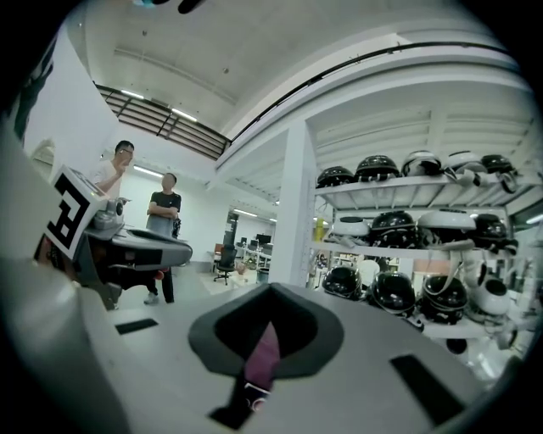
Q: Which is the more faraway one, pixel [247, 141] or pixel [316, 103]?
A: Pixel [247, 141].
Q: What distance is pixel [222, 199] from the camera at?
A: About 4.19 meters.
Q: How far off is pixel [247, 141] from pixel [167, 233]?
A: About 1.80 meters.
